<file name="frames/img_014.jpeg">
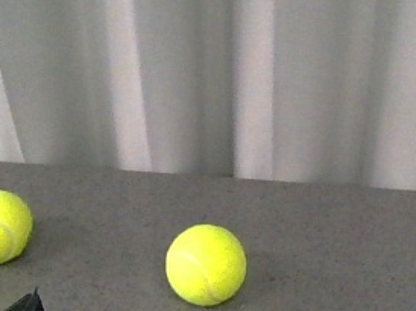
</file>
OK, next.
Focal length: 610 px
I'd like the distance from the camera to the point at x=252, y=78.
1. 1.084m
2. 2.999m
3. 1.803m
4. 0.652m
4.

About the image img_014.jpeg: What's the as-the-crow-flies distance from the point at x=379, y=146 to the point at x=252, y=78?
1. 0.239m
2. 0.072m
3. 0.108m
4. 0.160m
4.

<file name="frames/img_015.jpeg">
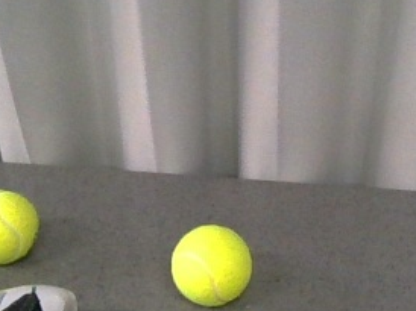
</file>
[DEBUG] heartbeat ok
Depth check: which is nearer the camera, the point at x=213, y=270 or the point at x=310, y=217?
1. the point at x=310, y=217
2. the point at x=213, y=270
2.

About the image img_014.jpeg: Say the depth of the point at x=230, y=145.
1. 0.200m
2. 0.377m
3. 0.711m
3.

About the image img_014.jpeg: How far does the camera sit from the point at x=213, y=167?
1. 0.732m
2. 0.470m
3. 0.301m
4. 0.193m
1.

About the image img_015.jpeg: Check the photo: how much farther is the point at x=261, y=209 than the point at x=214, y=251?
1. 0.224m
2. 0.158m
2.

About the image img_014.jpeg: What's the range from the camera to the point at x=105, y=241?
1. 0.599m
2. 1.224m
1.

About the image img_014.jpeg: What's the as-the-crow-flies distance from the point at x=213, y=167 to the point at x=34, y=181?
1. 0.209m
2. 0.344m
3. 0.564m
1.

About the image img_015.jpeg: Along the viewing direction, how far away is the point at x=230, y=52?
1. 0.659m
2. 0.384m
1.

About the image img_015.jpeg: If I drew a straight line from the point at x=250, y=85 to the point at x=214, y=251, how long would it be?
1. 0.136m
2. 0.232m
2.

